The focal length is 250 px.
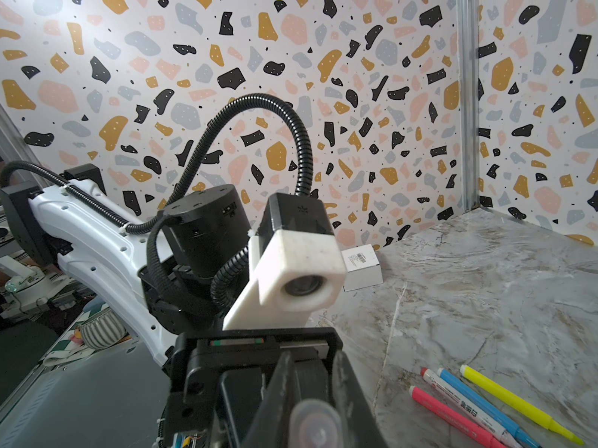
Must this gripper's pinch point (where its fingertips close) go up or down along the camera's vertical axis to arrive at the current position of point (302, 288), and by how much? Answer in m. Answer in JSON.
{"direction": "up", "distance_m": 0.024}

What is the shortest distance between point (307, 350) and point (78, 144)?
65.4 centimetres

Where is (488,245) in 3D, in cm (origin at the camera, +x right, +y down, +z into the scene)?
(44.3, 4.8, 56.2)

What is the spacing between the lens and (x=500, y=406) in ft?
1.008

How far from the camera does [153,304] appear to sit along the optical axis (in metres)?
0.258

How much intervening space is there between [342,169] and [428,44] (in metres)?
0.353

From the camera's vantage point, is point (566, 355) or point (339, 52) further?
point (339, 52)

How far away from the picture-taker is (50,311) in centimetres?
105.5

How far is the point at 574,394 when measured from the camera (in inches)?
11.53

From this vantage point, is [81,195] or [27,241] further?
[27,241]

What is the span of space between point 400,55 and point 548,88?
1.038 feet

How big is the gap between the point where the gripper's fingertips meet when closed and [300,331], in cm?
6.6

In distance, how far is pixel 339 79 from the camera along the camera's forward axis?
1.989ft

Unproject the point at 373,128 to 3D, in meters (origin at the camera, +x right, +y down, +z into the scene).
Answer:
(0.199, -0.235, 0.655)

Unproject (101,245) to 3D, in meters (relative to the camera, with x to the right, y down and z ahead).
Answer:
(-0.210, 0.022, 0.282)

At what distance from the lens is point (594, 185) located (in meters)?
0.460

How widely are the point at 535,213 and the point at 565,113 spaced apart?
22.3cm

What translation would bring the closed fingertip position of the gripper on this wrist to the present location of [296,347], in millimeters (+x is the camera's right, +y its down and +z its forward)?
(-8, 19, 57)

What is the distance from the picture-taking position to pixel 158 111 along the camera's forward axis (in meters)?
0.564

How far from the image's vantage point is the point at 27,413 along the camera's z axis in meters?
0.562

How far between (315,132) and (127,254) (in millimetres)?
492

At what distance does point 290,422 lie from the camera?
0.064m

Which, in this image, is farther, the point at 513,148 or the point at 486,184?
the point at 486,184

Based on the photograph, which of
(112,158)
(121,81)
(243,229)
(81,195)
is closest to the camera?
(243,229)

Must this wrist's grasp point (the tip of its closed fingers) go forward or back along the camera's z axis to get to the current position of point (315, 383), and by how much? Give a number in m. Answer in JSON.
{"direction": "back", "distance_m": 0.018}

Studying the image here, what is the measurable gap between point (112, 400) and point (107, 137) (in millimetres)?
499

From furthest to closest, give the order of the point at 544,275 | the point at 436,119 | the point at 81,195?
the point at 436,119 → the point at 544,275 → the point at 81,195
